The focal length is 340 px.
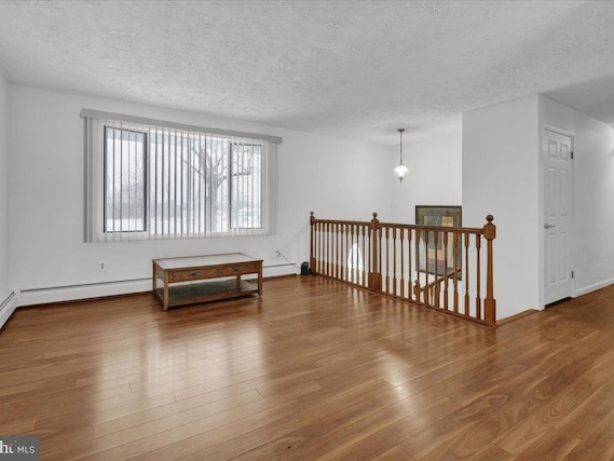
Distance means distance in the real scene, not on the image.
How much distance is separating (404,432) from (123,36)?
11.0 ft

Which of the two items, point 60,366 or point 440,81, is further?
point 440,81

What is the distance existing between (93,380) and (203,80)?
2927 mm

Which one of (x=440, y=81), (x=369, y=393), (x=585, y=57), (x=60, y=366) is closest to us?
(x=369, y=393)

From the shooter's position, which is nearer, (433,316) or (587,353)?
(587,353)

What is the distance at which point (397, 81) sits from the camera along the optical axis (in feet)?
11.8

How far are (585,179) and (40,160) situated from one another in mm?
6938

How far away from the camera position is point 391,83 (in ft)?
12.0

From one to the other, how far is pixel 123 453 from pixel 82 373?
107 centimetres

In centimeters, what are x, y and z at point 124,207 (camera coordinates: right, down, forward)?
(-233, -29, 432)

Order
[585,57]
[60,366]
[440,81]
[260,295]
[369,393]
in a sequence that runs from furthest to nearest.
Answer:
[260,295], [440,81], [585,57], [60,366], [369,393]

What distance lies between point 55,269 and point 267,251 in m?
2.78

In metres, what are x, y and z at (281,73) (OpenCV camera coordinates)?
(-0.26, -1.59, 3.40)

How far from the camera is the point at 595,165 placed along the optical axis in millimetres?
4781

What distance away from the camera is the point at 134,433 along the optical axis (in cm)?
166

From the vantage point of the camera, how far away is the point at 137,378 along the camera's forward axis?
224cm

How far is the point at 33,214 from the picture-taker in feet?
12.7

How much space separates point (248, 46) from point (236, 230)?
287cm

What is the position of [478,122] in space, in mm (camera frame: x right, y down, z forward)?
(2303, -1447, 4476)

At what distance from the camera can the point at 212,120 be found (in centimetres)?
491

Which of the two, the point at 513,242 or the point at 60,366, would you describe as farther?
the point at 513,242

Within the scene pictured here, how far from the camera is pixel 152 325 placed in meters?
3.29

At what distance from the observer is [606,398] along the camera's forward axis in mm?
1968
